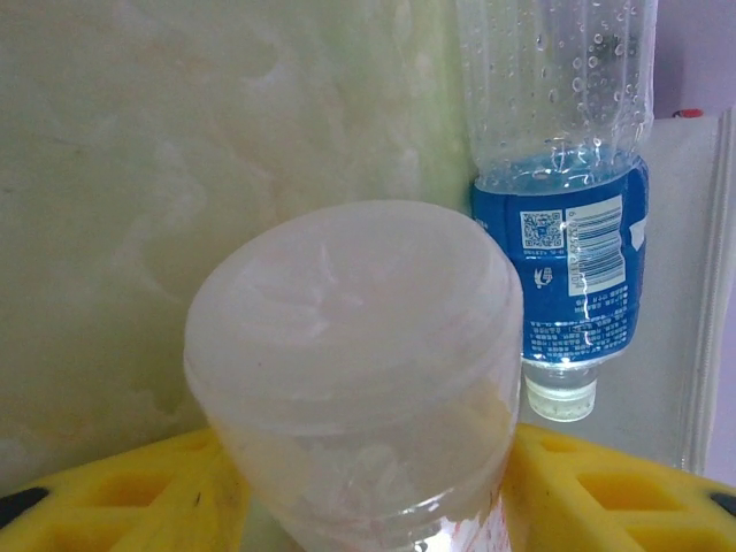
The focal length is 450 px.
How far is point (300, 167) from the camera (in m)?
0.108
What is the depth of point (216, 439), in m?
0.081
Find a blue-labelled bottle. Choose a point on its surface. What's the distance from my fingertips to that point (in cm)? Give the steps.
Where the fingertips would meet: pixel (373, 417), depth ≈ 9.5 cm
Blue-labelled bottle: pixel (558, 69), depth ≈ 13.9 cm
Ahead = object depth - fingertip depth = 13.9 - 9.5 = 4.4 cm
Right of the fingertips ≈ 5.8 cm
Down from the fingertips ≈ -9.4 cm
Total distance = √(ahead² + right² + down²) = √(4.4² + 5.8² + (-9.4)²) = 11.9 cm
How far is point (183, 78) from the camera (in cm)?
8.2
